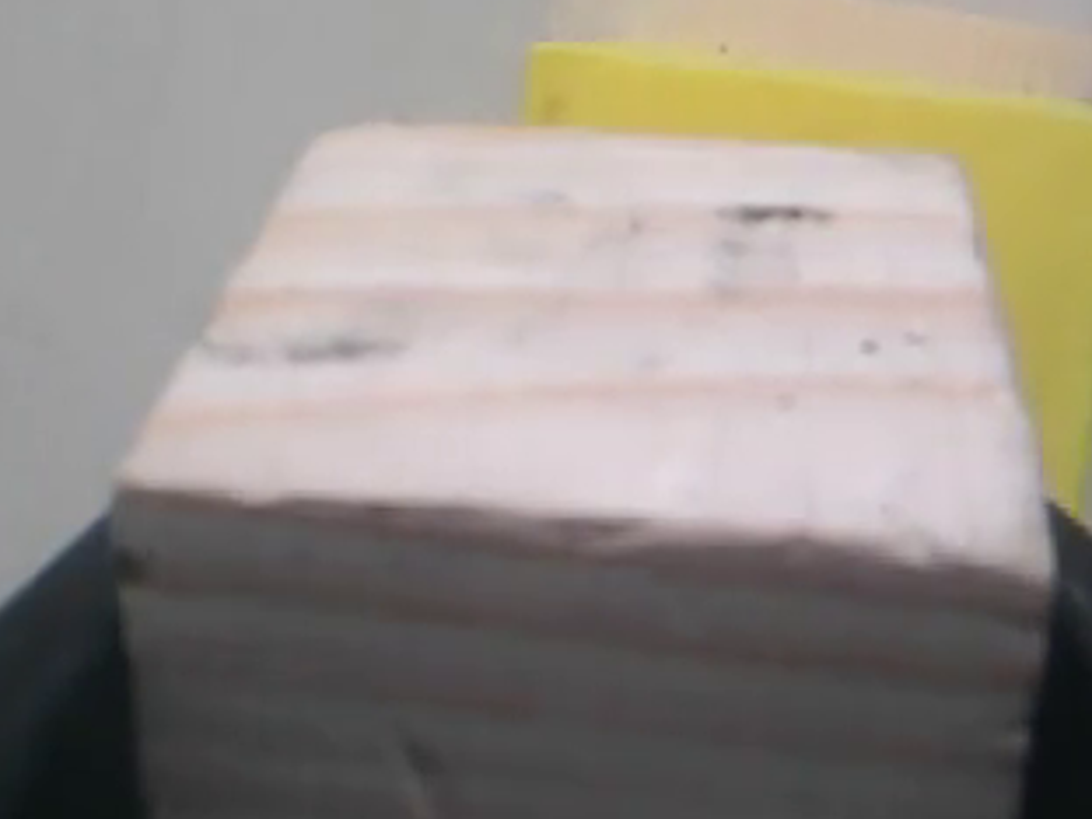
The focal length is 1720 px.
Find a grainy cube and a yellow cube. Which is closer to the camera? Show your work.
Grainy cube: pixel (596, 593), depth ≈ 8.3 cm
Yellow cube: pixel (1034, 222), depth ≈ 16.5 cm
Depths: 8.3 < 16.5
Answer: grainy cube
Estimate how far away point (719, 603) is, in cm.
8.3
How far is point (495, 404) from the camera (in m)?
0.090
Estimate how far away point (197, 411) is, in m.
0.089
